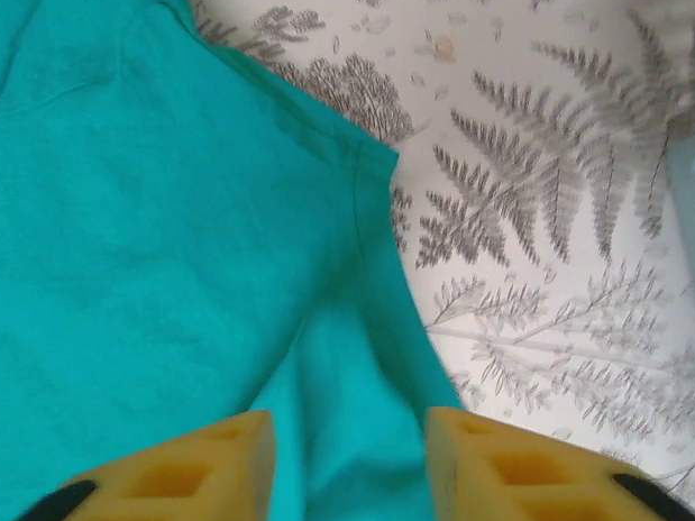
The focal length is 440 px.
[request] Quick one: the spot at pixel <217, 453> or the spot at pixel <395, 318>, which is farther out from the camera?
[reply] the spot at pixel <395, 318>
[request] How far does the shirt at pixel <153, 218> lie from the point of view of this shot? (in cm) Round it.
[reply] 20 centimeters
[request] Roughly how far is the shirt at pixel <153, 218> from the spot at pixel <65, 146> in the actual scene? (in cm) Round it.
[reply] 6 centimeters
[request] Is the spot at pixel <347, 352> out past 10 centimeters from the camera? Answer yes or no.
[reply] yes
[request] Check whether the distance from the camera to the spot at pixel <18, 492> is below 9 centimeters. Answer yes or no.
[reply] no
